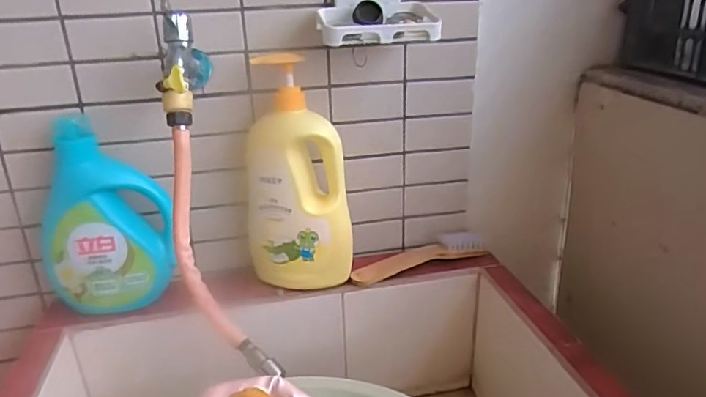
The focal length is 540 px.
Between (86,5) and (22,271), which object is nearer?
(86,5)

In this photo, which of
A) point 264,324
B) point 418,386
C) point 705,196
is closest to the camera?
point 705,196

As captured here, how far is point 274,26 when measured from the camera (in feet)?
2.066

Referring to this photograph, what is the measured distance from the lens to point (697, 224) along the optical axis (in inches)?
23.37

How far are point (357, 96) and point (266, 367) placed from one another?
349mm

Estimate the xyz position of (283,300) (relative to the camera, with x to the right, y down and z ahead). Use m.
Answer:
(-0.088, 0.128, 0.674)

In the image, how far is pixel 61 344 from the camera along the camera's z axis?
607mm

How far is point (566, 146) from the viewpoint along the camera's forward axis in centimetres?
78.7

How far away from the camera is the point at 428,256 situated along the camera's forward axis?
28.33 inches

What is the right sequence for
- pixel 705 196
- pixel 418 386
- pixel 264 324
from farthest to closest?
pixel 418 386 → pixel 264 324 → pixel 705 196

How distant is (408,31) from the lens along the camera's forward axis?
58.2 centimetres

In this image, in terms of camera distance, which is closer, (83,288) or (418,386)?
(83,288)

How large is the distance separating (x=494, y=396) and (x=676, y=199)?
347mm

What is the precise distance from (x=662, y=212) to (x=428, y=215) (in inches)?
11.55

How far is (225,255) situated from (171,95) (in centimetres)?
27.5

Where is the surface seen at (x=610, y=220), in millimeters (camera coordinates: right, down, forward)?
(349, 29, 728)

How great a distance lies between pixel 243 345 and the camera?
0.515m

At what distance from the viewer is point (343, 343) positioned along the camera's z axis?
28.14 inches

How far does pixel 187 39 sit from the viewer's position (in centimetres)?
54.1

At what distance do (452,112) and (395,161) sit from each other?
101 mm

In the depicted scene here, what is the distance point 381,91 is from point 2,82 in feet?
1.434

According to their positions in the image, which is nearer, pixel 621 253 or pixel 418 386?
pixel 621 253

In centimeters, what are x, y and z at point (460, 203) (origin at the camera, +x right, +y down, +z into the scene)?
(15.5, 0.7, 77.7)
